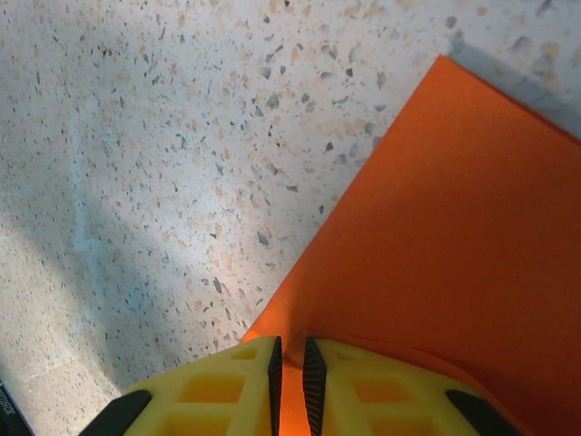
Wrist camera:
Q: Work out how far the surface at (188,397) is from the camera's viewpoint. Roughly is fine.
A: 7 centimetres
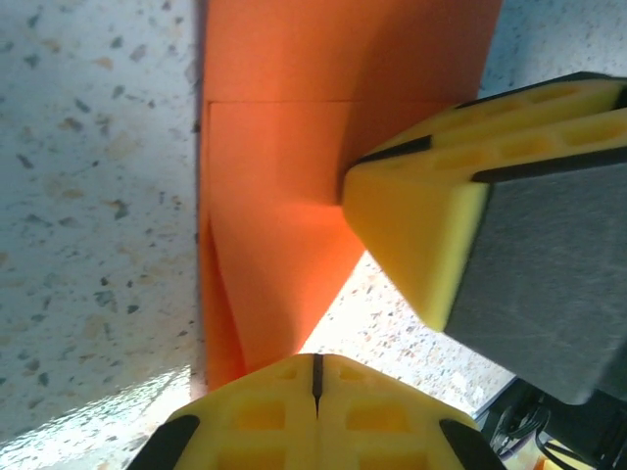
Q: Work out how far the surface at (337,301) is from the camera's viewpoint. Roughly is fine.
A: 12 centimetres
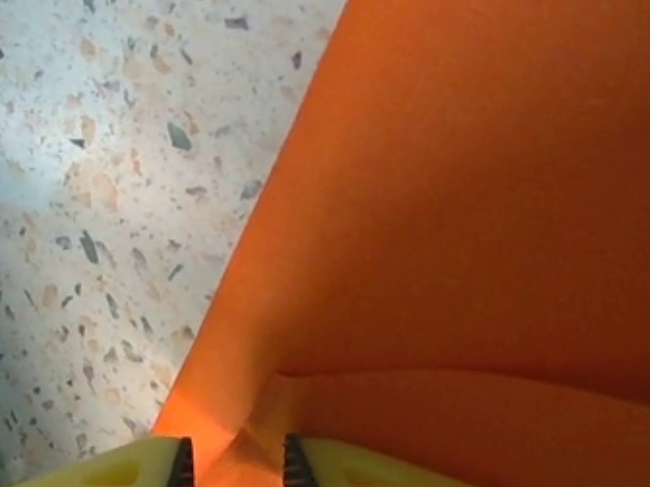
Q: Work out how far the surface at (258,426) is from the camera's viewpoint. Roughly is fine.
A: 10 centimetres
